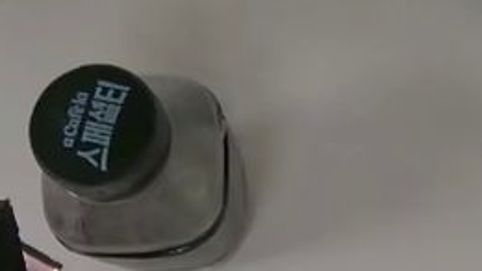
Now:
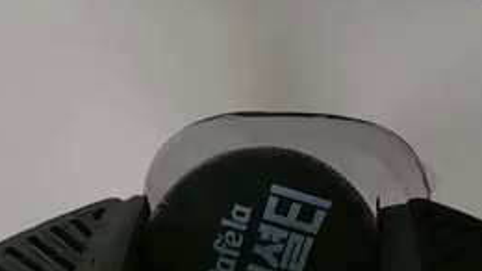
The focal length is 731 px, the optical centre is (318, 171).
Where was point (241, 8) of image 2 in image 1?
[429, 5]
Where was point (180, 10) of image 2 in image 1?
out of view
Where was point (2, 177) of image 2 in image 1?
hidden
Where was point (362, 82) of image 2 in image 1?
out of view
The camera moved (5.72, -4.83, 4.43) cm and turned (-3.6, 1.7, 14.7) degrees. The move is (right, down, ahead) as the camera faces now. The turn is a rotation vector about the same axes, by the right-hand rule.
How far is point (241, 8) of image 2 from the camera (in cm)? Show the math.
In image 1: (429, 5)
Lens distortion: small
Corrected for the turn = (429, 5) rotated by (3.6, -1.7, -14.7) degrees = (357, -63)
Parallax in x = 357 − 241 = 116 px
Pixels from centre = 357 − 318 = 39 px
Depth = (focal length × move right − pixels from centre × move ahead) / parallax = (731 × 5.72 − 39 × 4.43) / 116 = (4181.32 − 172.77) / 116 = 4008.55 / 116 = 34.6 cm
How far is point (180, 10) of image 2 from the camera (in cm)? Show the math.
In image 1: out of view, so can't triangulate
Depth ≈ 34.8 cm
